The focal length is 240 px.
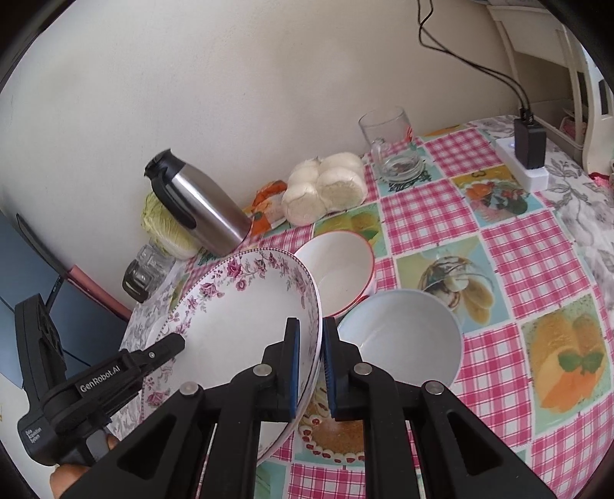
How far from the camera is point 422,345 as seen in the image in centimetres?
18.1

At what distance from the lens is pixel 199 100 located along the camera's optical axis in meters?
0.418

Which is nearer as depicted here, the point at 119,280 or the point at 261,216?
the point at 261,216

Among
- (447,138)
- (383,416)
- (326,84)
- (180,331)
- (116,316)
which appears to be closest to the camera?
(383,416)

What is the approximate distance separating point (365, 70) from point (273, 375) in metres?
0.542

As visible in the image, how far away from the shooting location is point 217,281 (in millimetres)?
211

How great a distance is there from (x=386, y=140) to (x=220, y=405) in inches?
14.37

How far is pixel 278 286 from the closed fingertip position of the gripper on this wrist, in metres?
0.058

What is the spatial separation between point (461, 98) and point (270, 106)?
44.7 centimetres

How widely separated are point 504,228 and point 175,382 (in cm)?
40.2

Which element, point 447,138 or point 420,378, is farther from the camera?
point 447,138

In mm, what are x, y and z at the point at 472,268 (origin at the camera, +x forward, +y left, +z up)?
(218, -188, -5)

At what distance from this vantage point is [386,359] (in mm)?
195

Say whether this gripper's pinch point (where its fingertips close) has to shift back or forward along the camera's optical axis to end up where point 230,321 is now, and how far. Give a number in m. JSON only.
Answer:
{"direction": "forward", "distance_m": 0.063}

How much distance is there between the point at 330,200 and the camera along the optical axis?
373 millimetres

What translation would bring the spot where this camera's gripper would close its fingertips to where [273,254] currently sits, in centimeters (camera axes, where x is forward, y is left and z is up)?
(4.9, 2.6, 4.3)

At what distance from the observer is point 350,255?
0.283 metres

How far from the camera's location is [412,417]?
0.203ft

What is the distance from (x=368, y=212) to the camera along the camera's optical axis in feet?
1.171

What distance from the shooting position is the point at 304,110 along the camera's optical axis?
1.457ft

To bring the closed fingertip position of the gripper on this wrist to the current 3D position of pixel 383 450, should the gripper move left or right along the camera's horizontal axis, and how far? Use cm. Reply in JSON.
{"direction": "right", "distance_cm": 1.8}

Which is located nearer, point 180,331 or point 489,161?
point 180,331

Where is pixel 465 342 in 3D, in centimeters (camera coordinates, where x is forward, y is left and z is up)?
(18.1, -15.5, -7.7)

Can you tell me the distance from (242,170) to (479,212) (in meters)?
0.546

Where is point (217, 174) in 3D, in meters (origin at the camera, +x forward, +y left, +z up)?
(0.580, 0.244, 0.246)

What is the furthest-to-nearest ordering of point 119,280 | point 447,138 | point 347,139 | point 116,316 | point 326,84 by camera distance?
point 116,316
point 119,280
point 347,139
point 326,84
point 447,138

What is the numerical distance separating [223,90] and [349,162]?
13.69 inches
